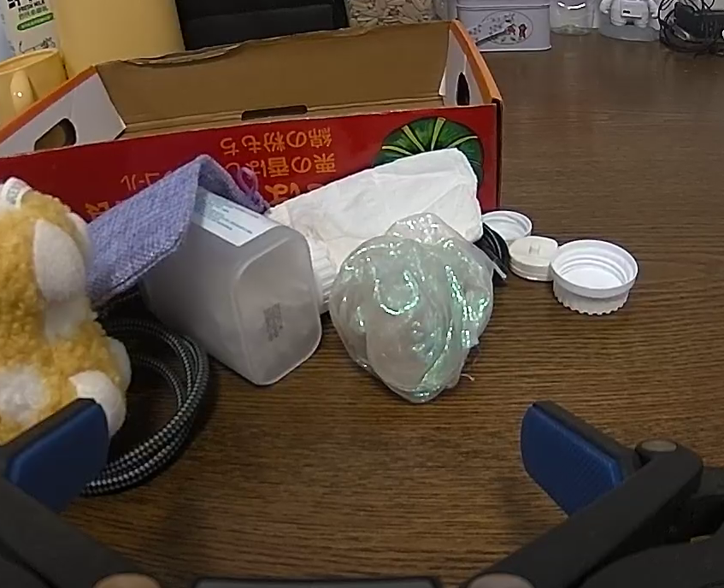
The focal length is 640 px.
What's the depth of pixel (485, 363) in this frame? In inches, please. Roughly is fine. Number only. 10
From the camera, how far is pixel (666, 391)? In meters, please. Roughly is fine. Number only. 0.23
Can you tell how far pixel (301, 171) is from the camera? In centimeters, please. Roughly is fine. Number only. 33
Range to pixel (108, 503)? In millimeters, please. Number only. 211
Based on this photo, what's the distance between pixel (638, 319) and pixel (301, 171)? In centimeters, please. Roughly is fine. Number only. 18
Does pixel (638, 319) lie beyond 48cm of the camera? No.
